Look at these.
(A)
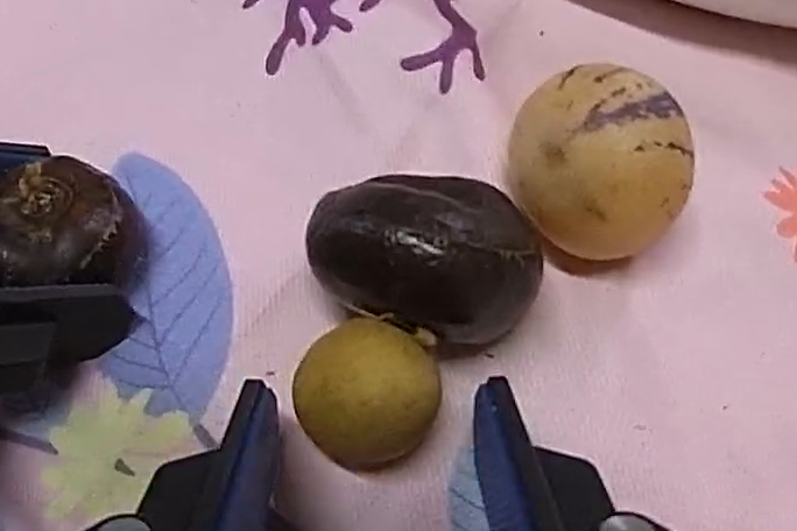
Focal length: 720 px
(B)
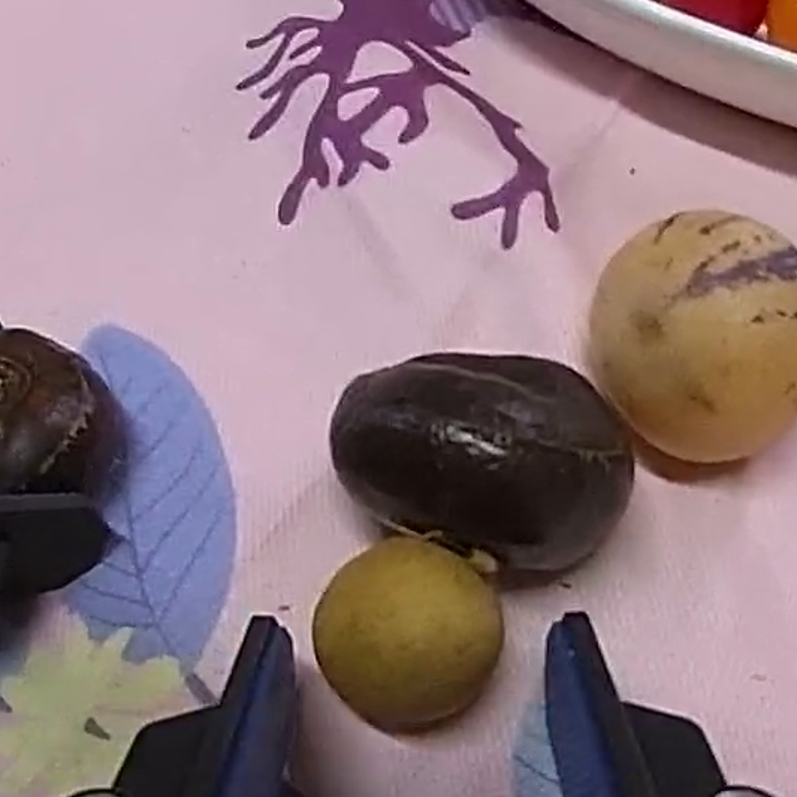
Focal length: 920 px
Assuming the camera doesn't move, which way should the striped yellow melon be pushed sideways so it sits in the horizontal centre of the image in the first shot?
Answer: Left.
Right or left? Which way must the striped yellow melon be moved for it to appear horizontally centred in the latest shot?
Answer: Left.
